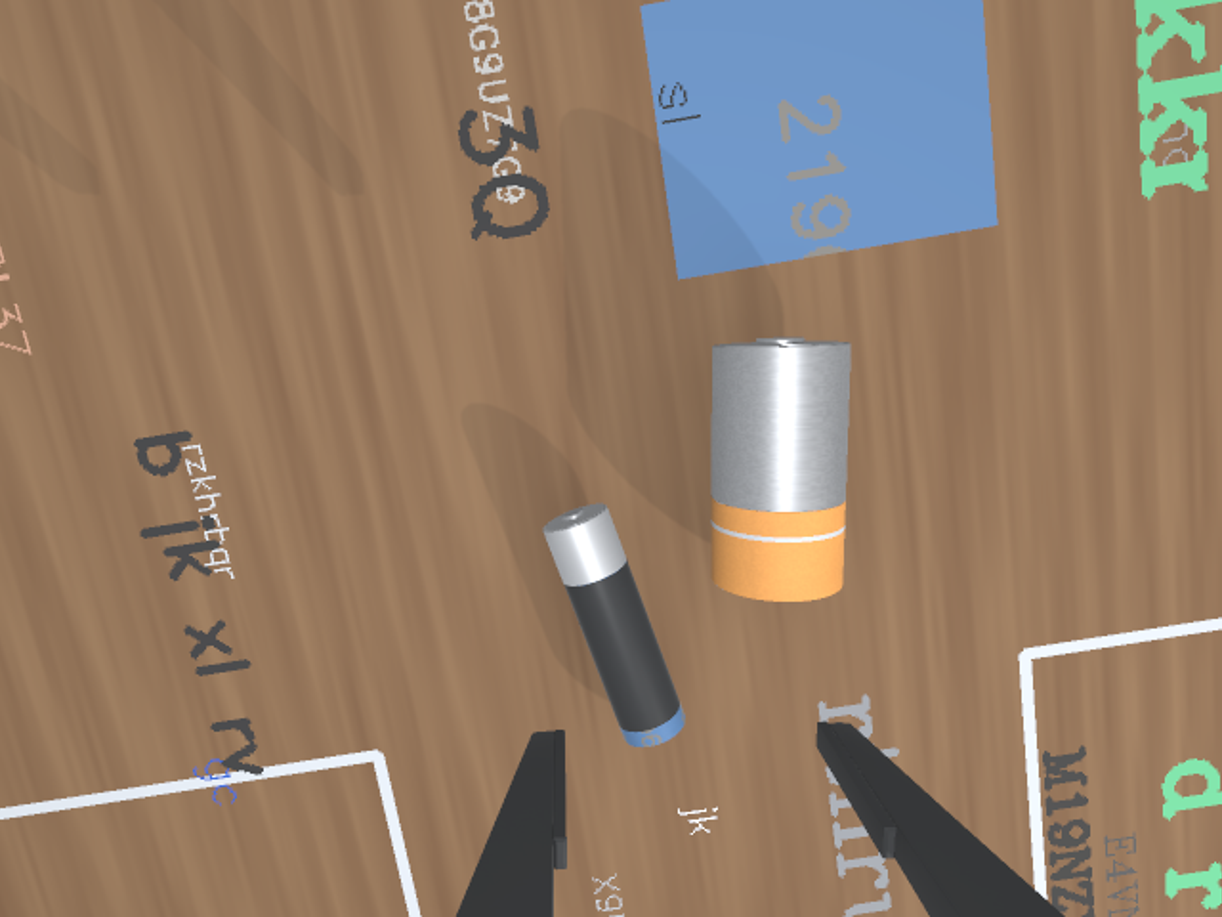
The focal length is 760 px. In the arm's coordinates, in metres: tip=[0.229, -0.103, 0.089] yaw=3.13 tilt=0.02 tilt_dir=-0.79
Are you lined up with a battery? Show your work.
Battery: at (615, 625)
Going straight down, the gripper lands at: (654, 611)
Offset right in the picture ≈ -0.012 m
Offset up in the picture ≈ 0.004 m
Picture right, in the arm's axes = (cos(yaw), sin(yaw)) = (cos(3.13), sin(3.13)) = (-1.000, 0.012)
Picture up, in the arm's axes = (-sin(yaw), cos(yaw)) = (-0.012, -1.000)
Move = offset right × picture right + offset up × picture up = -0.012 × (-1.000, 0.012) + 0.004 × (-0.012, -1.000) = (0.012, -0.004) m
New position = tip + move = (0.229, -0.103) + (0.012, -0.004) = (0.241, -0.107) m
Length of the move = √(0.012² + (-0.004)²) = 0.013 m
Lined up (within 0.02 m)? 0.013 < 0.02, so yes
